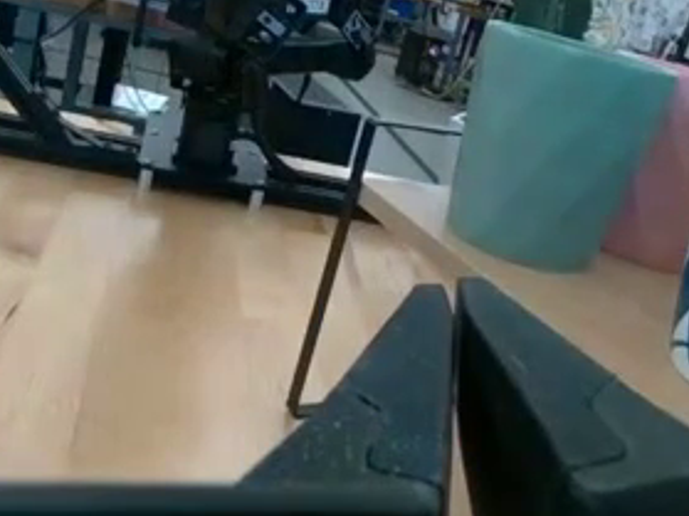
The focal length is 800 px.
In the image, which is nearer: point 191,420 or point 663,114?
point 663,114

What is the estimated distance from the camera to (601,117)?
0.33 metres

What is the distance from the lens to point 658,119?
348 mm

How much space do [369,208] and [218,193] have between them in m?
0.40

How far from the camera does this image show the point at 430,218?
382 mm

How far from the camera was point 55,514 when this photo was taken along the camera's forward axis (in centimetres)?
3.6

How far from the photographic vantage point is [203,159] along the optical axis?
2.542 feet

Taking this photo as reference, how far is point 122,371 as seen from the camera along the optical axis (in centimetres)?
46.4

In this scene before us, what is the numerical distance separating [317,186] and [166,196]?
0.18 metres

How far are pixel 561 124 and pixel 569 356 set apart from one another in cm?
27.4

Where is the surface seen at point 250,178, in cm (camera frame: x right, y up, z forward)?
(-9.2, 7.8, 78.4)

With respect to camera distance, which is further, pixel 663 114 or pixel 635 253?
pixel 635 253

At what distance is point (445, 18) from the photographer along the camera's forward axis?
508.8 centimetres

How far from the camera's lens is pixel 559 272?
0.36 metres

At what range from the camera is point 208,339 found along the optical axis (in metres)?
0.52

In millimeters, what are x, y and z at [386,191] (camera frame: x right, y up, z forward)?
(22, 34, 408)

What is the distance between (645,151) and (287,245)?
39.3 centimetres

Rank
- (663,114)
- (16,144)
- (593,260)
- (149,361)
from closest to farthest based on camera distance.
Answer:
(663,114) → (593,260) → (149,361) → (16,144)

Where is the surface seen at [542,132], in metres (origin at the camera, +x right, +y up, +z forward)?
(0.085, 0.054, 0.338)

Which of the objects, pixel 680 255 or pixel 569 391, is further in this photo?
pixel 680 255

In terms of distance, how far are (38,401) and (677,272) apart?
0.33 meters

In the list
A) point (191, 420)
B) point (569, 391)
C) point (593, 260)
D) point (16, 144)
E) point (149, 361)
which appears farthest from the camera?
point (16, 144)

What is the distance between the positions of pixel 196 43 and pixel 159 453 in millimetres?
434
